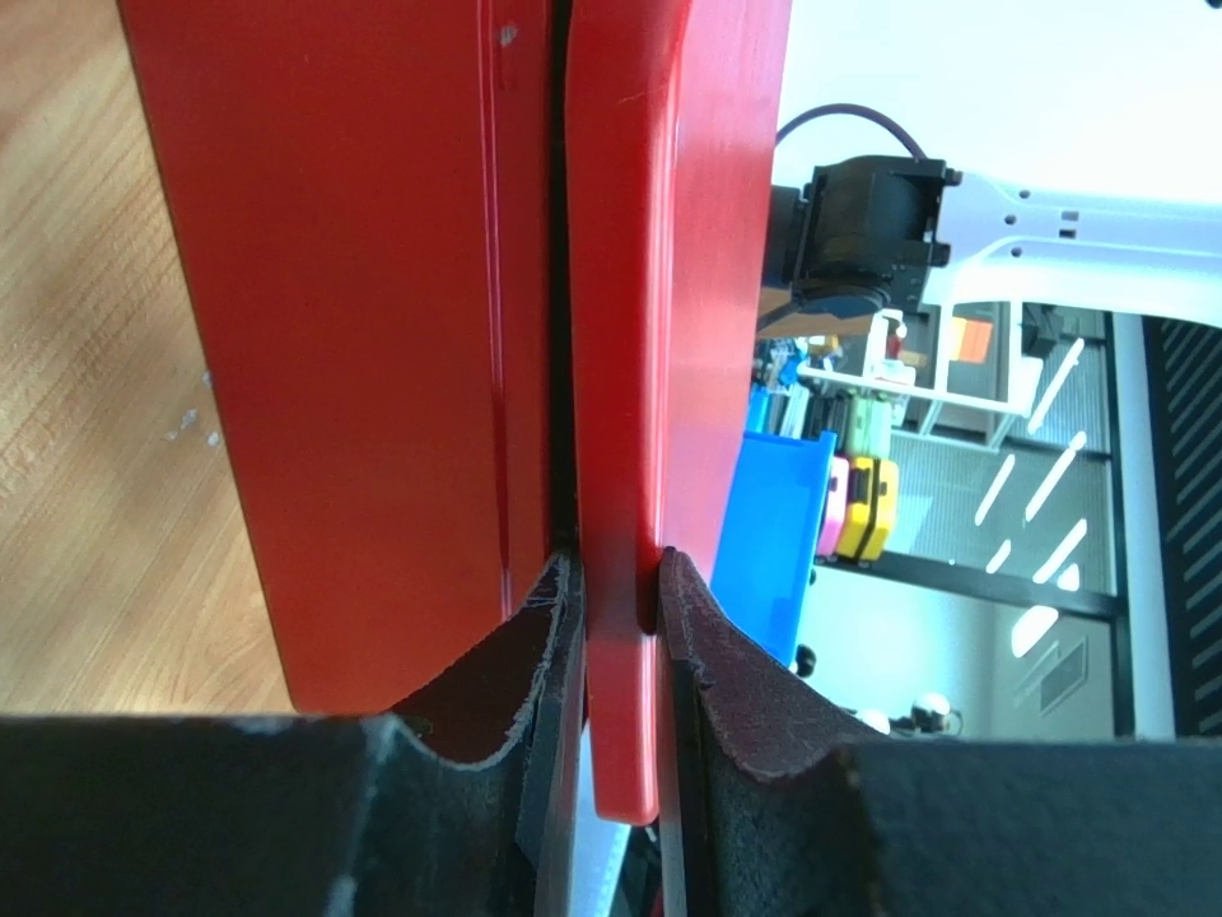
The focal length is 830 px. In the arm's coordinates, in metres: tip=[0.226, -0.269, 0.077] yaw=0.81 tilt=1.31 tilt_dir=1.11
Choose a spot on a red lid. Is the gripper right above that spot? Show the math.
Red lid: pixel (671, 287)
Going straight down, the gripper lands at: (285, 505)
Offset right in the image ≈ -0.004 m
Offset up in the image ≈ 0.056 m
Image right, in the arm's axes = (cos(yaw), sin(yaw)) = (cos(0.81), sin(0.81)) = (0.689, 0.724)
Image up, in the arm's axes = (-sin(yaw), cos(yaw)) = (-0.724, 0.689)
Move = offset right × image right + offset up × image up = -0.004 × (0.689, 0.724) + 0.056 × (-0.724, 0.689) = (-0.043, 0.036) m
Goal = tip + move = (0.226, -0.269) + (-0.043, 0.036) = (0.183, -0.233) m
Distance to move = √((-0.043)² + 0.036²) = 0.056 m
Lined up (within 0.02 m)? 0.056 ≥ 0.02, so no
